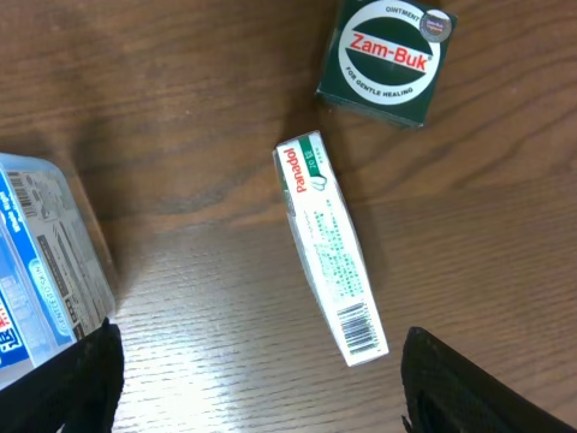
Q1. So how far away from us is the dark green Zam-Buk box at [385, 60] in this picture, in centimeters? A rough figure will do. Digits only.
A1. 21

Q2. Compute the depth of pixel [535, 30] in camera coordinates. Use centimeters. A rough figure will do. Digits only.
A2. 25

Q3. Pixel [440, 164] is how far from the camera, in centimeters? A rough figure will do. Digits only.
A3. 25

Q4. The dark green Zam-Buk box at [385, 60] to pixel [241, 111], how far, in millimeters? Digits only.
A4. 87

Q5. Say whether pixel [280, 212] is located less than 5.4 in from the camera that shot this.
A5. nope

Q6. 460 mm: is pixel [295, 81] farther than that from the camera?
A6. nope

